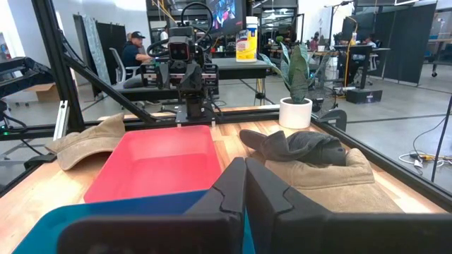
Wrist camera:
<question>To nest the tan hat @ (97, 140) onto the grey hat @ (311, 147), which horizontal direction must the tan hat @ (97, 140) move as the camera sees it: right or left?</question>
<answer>Right</answer>
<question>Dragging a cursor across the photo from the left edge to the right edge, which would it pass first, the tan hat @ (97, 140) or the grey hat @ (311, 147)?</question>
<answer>The tan hat</answer>
